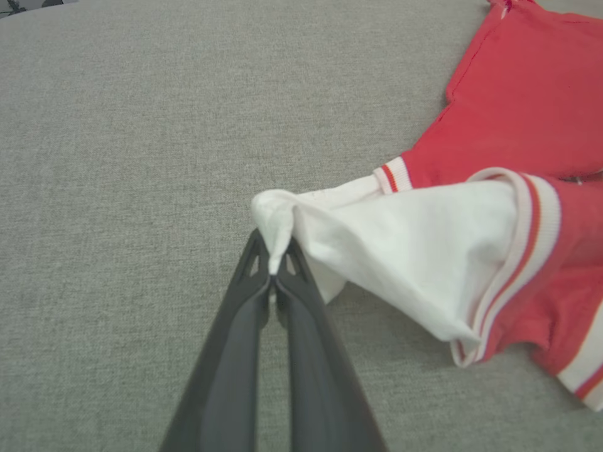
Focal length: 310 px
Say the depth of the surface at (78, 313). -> Around 11.4 centimeters
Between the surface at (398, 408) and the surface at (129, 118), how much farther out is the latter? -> Around 5.4 centimeters
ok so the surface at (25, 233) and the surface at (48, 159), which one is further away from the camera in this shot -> The surface at (48, 159)
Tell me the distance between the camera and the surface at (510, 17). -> Around 25.4 centimeters
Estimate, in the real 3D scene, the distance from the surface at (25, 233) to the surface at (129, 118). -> Around 8.3 centimeters
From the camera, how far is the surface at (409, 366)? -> Around 12.0 centimeters
